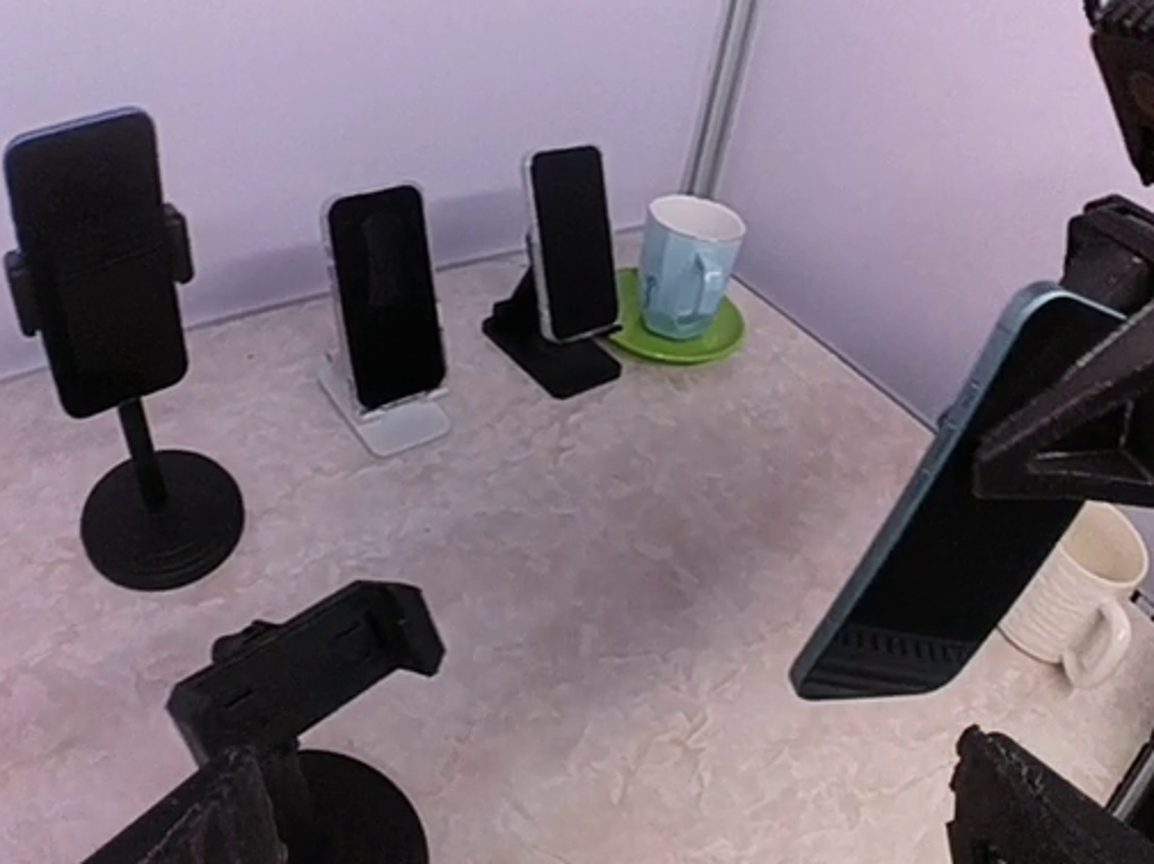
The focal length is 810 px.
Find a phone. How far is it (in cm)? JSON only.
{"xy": [380, 264], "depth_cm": 51.6}
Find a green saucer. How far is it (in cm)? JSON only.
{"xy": [720, 339], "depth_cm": 71.8}
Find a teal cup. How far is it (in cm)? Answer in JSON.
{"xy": [695, 234], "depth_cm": 63.5}
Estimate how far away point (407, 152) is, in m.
0.698
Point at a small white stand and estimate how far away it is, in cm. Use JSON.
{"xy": [410, 424], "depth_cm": 57.6}
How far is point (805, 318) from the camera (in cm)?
88.0
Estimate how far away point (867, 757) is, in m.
0.423
